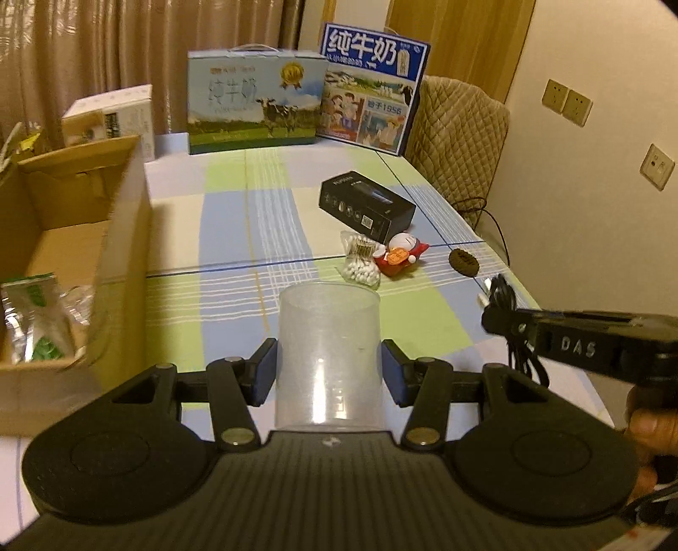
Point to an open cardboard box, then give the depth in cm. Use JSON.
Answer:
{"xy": [62, 237], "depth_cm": 34.4}

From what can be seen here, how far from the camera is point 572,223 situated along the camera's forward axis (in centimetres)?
71.0

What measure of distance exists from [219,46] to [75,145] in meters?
1.054

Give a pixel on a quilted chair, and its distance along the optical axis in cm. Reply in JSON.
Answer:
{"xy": [456, 140], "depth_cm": 81.9}

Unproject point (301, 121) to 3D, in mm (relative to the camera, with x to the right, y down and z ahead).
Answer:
(-62, -309, 612)

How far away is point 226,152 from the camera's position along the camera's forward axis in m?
0.583

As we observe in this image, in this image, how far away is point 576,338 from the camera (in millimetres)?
109

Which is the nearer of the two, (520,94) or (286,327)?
(286,327)

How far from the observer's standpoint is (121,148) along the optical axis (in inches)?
12.82

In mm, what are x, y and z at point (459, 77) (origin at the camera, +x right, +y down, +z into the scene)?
(369, -549, 733)

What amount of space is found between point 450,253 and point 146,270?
1.371ft

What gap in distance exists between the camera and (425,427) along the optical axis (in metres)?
0.063

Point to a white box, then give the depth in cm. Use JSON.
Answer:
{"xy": [115, 113], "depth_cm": 41.7}

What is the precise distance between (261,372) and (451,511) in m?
0.085

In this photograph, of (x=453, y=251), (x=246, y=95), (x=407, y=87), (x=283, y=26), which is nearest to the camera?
(x=453, y=251)

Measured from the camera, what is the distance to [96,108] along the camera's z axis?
395 mm

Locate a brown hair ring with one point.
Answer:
(463,263)

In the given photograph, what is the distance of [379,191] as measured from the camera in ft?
1.539

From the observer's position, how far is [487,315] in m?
0.200

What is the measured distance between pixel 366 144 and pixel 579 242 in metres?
0.663

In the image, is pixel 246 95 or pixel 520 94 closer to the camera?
pixel 246 95

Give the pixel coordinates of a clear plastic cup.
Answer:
(329, 351)

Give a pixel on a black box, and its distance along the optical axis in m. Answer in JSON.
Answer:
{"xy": [366, 208], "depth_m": 0.432}
